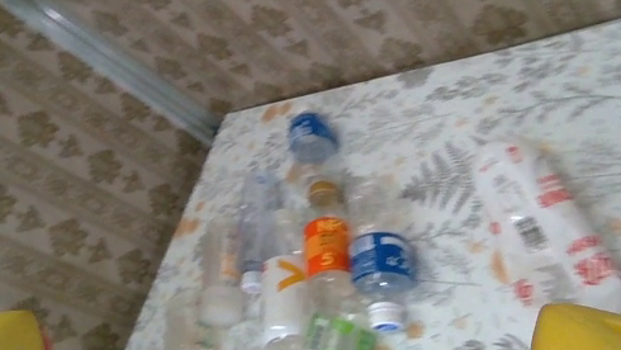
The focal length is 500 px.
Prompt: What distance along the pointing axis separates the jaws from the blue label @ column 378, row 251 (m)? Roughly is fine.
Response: ~0.34 metres.

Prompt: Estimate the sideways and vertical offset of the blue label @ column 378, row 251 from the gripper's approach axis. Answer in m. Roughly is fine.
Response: Right by 0.10 metres and down by 0.24 metres.

